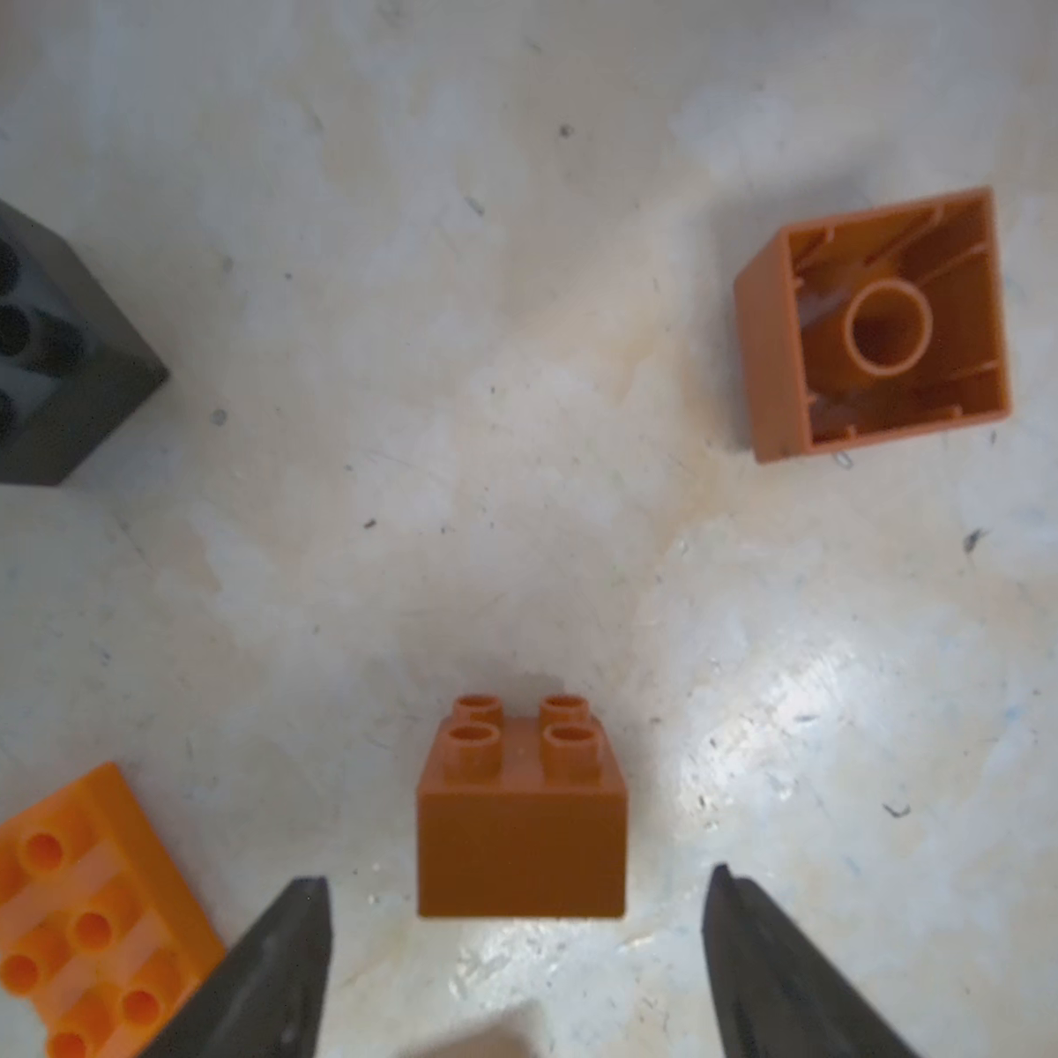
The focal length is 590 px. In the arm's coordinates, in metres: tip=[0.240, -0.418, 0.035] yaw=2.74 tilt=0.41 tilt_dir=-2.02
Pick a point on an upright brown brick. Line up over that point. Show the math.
Upright brown brick: pixel (522, 825)
Spot straight below the gripper: (503, 836)
Offset right in the image ≈ 0.002 m
Offset up in the image ≈ 0.017 m
Image right, in the arm's axes = (cos(yaw), sin(yaw)) = (cos(2.74), sin(2.74)) = (-0.920, 0.391)
Image up, in the arm's axes = (-sin(yaw), cos(yaw)) = (-0.391, -0.920)
Move = offset right × image right + offset up × image up = 0.002 × (-0.920, 0.391) + 0.017 × (-0.391, -0.920) = (-0.008, -0.015) m
Target = tip + move = (0.240, -0.418) + (-0.008, -0.015) = (0.232, -0.433) m
Length of the move = √((-0.008)² + (-0.015)²) = 0.017 m
Lined up before moving (within 0.02 m)? 0.017 < 0.02, so yes
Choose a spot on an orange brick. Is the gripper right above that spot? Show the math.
Orange brick: pixel (78, 916)
Spot straight below the gripper: (503, 836)
Offset right in the image ≈ -0.075 m
Offset up in the image ≈ -0.008 m
Image right, in the arm's axes = (cos(yaw), sin(yaw)) = (cos(2.74), sin(2.74)) = (-0.920, 0.391)
Image up, in the arm's axes = (-sin(yaw), cos(yaw)) = (-0.391, -0.920)
Move = offset right × image right + offset up × image up = -0.075 × (-0.920, 0.391) + (-0.008) × (-0.391, -0.920) = (0.072, -0.022) m
Target = tip + move = (0.240, -0.418) + (0.072, -0.022) = (0.312, -0.440) m
Length of the move = √(0.072² + (-0.022)²) = 0.075 m
Lined up (within 0.02 m)? 0.075 ≥ 0.02, so no
